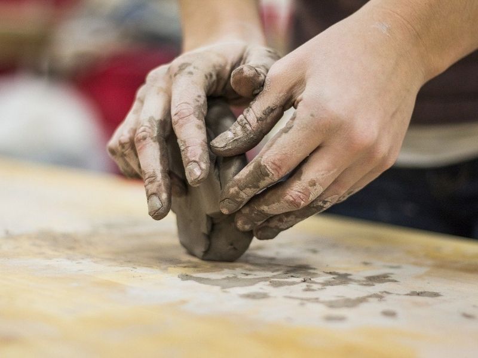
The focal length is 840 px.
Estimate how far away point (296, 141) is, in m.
0.493
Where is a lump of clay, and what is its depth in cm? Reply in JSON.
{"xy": [205, 198], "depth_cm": 54.3}
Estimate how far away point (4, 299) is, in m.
0.456
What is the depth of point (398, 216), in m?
0.739
